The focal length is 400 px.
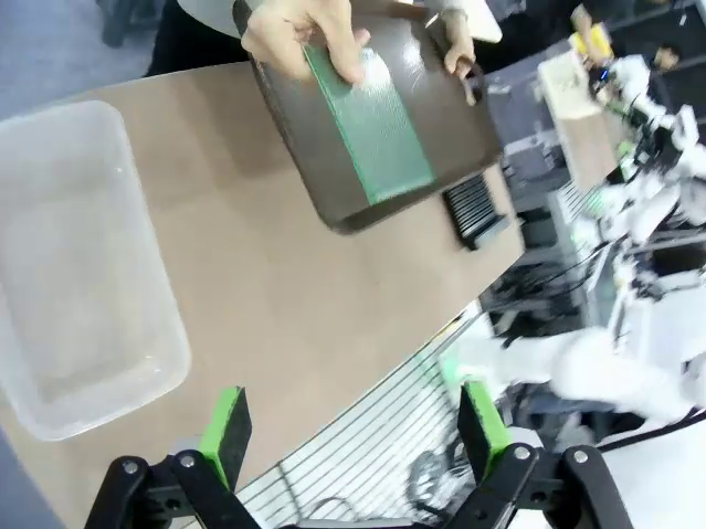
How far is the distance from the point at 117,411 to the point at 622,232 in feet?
6.567

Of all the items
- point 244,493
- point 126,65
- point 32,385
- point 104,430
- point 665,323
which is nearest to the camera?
point 32,385

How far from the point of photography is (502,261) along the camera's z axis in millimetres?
989

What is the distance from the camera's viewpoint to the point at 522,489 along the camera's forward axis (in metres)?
0.081

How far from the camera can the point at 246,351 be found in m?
0.535

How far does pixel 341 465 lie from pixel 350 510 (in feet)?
0.394

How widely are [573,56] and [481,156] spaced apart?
4.108ft

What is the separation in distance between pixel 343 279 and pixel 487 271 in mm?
445

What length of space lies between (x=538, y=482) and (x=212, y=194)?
0.533 meters

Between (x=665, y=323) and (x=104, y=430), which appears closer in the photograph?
(x=104, y=430)

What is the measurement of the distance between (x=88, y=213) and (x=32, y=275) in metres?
0.107

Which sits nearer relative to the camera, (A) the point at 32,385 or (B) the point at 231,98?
(A) the point at 32,385

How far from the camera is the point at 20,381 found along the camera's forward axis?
325mm

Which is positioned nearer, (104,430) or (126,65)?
(104,430)

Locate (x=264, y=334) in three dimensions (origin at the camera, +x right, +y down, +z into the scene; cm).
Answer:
(-12.7, 10.0, 55.7)

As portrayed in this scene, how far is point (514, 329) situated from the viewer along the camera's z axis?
2365 millimetres

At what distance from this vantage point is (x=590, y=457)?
0.083m

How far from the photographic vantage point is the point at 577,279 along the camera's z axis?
1796mm

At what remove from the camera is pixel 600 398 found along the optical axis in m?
0.736

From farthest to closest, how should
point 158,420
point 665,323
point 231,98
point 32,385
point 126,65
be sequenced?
point 665,323
point 126,65
point 231,98
point 158,420
point 32,385

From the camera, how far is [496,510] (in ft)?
0.237

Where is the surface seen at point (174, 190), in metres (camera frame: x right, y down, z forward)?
(-0.241, -0.100, 0.496)

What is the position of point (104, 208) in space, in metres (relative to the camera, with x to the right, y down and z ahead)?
(-0.313, -0.072, 0.432)
